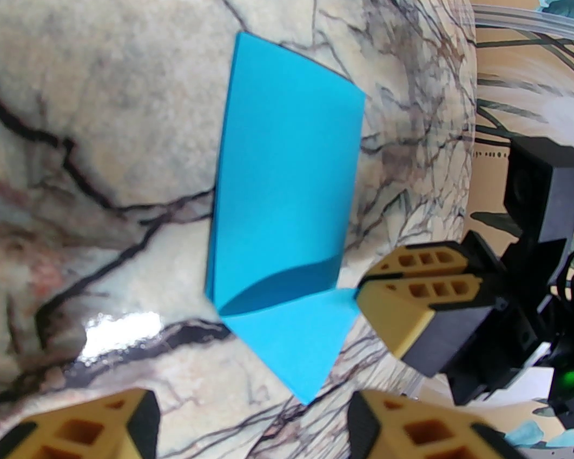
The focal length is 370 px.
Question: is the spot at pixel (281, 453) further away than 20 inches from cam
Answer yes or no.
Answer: no

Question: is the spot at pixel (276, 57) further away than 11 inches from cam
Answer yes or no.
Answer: no

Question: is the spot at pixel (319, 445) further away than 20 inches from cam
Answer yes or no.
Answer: no

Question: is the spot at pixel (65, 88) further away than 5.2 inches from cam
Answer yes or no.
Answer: no

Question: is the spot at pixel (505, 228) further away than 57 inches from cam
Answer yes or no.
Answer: no

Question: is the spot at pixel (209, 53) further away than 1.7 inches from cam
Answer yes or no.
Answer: yes

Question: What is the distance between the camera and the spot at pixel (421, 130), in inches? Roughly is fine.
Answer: Close to 12 inches.

